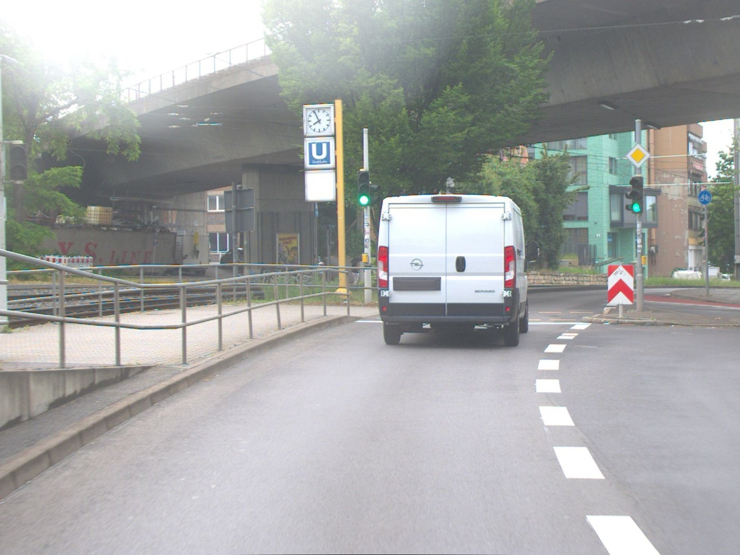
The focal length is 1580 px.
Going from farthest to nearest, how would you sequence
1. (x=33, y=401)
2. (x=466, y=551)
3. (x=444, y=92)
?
(x=444, y=92)
(x=33, y=401)
(x=466, y=551)

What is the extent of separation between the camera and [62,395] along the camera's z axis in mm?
12825

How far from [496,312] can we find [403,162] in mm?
16053

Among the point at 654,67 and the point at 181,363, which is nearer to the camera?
the point at 181,363

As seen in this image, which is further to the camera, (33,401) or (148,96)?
(148,96)

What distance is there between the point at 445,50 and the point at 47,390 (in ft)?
89.4

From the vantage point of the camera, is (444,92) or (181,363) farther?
(444,92)

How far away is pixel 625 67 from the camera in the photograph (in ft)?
169

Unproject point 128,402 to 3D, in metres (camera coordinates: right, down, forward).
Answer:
(-2.10, 1.08, 13.80)

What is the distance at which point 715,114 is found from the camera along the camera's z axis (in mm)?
56396

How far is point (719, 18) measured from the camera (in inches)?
1842

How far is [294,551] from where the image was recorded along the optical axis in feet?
25.8

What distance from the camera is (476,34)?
39690 mm

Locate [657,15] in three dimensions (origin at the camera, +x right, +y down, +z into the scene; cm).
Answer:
(889, -802, 4897)

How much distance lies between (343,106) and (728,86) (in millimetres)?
16637

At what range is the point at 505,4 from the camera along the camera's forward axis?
39.8 meters

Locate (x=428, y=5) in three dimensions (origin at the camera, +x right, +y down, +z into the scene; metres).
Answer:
(1.53, -7.11, 41.72)

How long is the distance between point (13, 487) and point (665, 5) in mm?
40995

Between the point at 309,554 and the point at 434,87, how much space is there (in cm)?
3457

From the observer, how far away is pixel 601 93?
53.0 metres

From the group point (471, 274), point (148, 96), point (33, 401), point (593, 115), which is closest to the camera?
point (33, 401)

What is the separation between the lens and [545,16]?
145ft

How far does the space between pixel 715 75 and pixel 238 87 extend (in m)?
27.7
